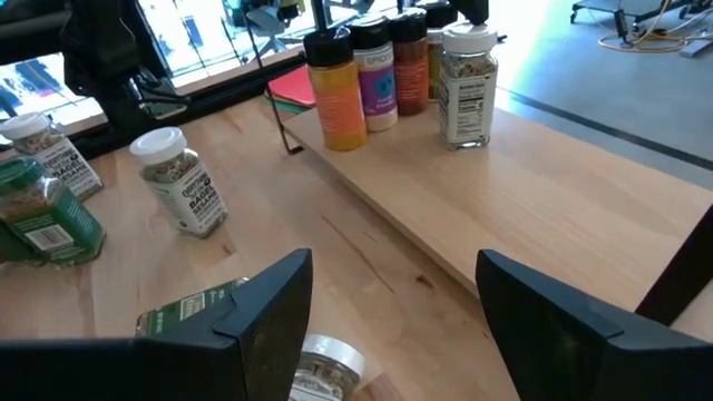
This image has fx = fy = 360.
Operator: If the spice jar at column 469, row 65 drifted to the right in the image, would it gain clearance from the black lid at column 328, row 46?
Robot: yes
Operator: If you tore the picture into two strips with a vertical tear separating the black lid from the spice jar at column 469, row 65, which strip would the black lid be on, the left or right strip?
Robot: left
